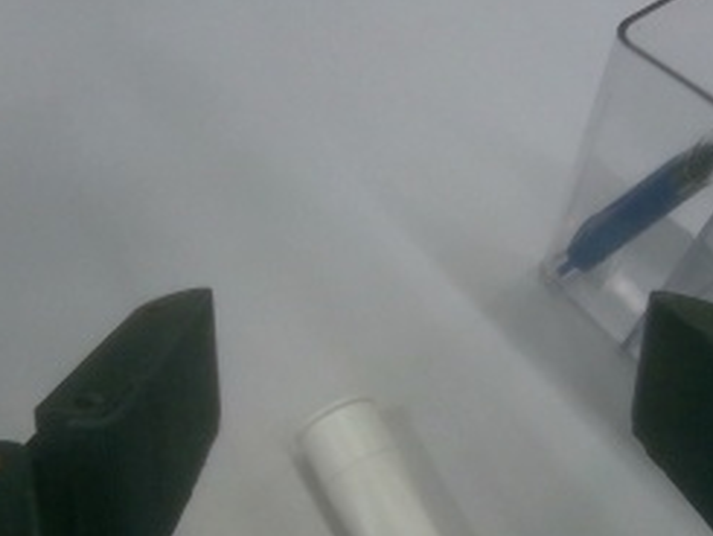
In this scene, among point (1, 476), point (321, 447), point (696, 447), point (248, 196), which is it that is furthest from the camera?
point (248, 196)

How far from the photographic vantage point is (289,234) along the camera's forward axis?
24.5cm

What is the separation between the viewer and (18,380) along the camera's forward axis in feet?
0.712

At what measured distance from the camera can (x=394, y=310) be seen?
8.84 inches

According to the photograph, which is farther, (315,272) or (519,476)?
(315,272)

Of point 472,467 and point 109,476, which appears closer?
point 109,476

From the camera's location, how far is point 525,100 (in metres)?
0.278

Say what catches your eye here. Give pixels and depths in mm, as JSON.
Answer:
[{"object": "tube", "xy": [385, 496], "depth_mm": 167}]

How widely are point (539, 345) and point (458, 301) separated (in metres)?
0.032

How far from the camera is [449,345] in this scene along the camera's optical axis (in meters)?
0.217

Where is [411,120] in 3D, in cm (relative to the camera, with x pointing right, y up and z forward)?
(2.4, 6.3, 27.5)

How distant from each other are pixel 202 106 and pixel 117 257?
0.083 metres

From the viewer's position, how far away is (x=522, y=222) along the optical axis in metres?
0.243

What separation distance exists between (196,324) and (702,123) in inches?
4.57

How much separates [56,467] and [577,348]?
18.3 centimetres

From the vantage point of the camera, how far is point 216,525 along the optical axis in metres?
0.188

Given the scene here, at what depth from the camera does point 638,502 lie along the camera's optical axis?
0.185m

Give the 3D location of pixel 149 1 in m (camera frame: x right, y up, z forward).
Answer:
(-0.105, 0.136, 0.328)
